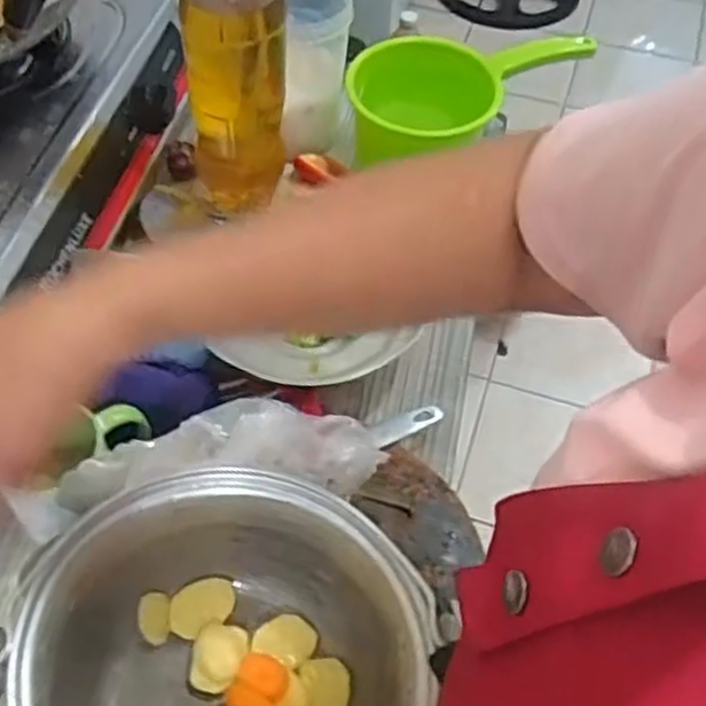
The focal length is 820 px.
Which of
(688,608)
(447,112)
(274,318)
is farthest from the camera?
(447,112)

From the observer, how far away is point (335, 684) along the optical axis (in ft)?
1.743

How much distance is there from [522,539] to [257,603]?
0.329 metres

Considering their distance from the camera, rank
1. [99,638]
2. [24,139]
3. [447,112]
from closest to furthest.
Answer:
[99,638], [24,139], [447,112]

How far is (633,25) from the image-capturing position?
7.472ft

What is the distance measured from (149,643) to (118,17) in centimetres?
66.1

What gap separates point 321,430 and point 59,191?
34.6 centimetres

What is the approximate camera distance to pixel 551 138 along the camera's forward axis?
0.361 metres

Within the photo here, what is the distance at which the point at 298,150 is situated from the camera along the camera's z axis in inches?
34.50

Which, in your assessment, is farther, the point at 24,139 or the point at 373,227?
the point at 24,139

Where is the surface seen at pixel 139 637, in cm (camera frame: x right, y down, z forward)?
(-14.3, 19.1, 53.0)

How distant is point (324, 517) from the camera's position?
0.480m

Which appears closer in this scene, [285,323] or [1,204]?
[285,323]

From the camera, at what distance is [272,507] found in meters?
0.488

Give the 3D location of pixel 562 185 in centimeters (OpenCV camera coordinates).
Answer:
(8.5, -6.9, 34.5)

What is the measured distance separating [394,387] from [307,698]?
29.3 centimetres

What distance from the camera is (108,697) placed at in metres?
0.514

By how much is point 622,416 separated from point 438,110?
0.686 meters

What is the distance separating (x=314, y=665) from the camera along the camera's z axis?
53.4cm

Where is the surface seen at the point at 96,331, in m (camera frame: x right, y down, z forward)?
(-0.104, -0.008, 0.323)

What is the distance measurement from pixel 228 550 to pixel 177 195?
0.413m

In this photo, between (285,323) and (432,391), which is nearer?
(285,323)

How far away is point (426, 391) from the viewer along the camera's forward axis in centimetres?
75.1
